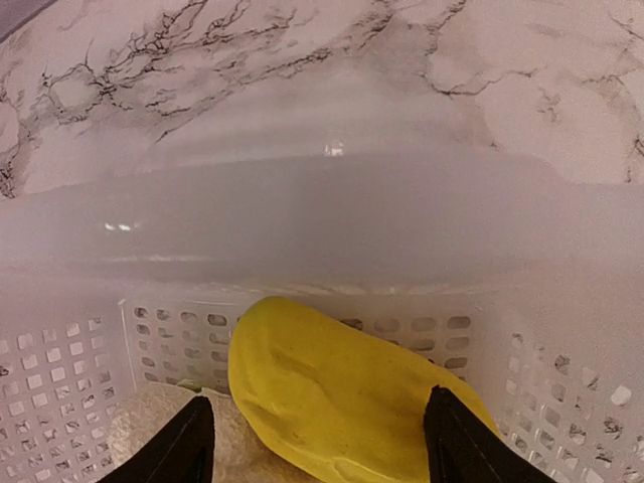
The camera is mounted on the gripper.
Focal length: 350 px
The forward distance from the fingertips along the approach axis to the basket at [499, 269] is 5.6 centimeters.
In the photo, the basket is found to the right of the gripper.
